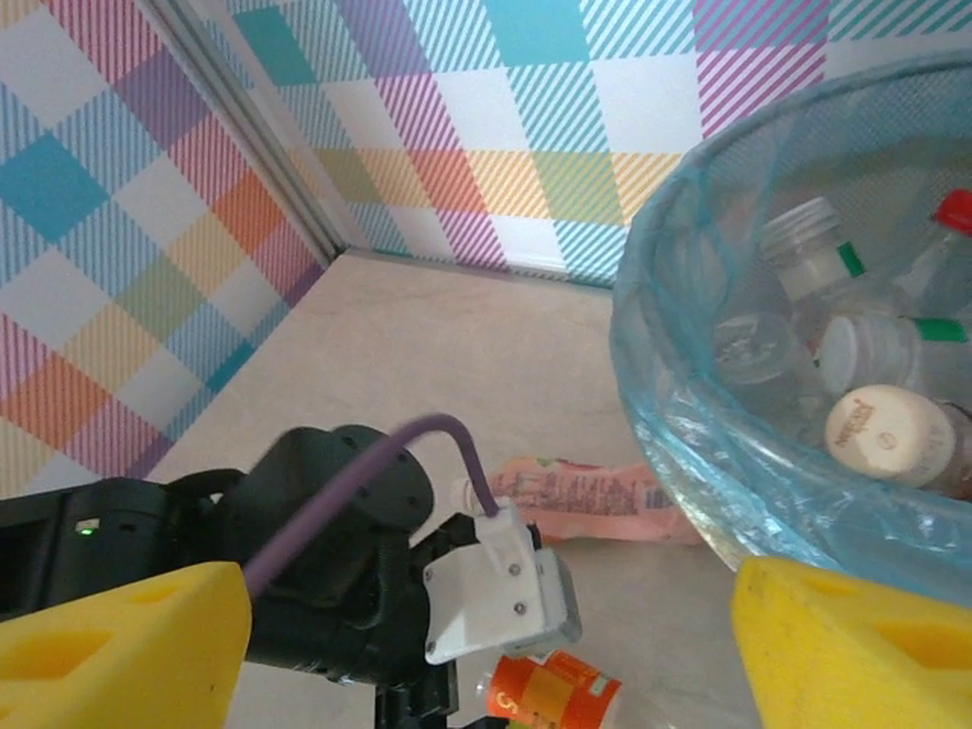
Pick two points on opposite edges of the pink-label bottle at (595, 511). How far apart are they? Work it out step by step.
True size ≈ 5.4 cm
Edges: (595, 536), (597, 466)
Size in the image = √((597 − 595)² + (536 − 466)²) = 70 px
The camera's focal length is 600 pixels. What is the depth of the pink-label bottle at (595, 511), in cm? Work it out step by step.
Distance = focal length × true size ÷ size in the image = 600 × 5.4 ÷ 70 = 46.3 cm
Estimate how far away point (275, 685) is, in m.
0.513
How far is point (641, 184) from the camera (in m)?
0.566
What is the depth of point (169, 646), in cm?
7.2
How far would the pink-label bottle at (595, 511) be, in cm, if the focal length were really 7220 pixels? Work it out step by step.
Distance = focal length × true size ÷ size in the image = 7220 × 5.4 ÷ 70 = 557.0 cm
